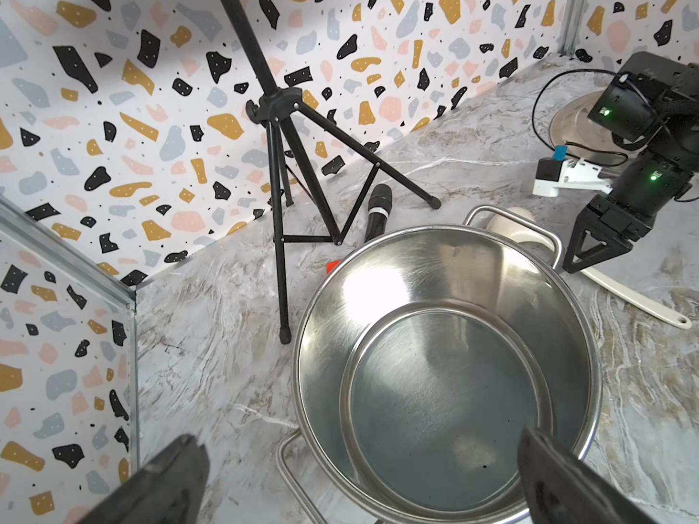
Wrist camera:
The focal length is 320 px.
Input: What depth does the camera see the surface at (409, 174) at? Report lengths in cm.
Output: The depth is 66.9cm.
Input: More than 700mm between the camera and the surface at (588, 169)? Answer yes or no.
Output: No.
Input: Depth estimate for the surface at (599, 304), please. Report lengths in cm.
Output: I'd say 42.3cm.
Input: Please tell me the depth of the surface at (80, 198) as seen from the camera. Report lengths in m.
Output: About 0.574m.
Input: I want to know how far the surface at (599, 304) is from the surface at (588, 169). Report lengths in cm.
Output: It comes to 17.1cm.
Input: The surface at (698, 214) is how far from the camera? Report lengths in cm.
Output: Looks like 45.7cm.
